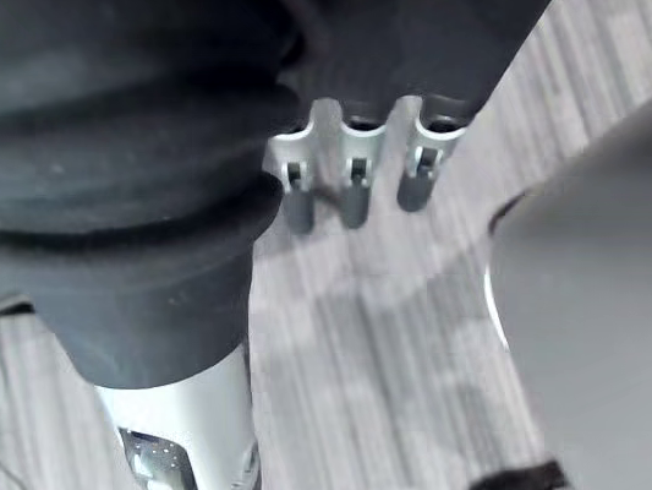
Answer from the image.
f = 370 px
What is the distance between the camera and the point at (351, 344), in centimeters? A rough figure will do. About 54 centimeters.
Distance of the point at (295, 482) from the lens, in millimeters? About 547 millimeters.
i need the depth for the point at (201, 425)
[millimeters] About 82 millimeters.
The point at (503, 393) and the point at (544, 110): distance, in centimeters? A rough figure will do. About 38 centimeters.
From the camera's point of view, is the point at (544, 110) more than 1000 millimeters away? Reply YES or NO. NO.
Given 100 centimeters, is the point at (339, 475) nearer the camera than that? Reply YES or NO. YES.
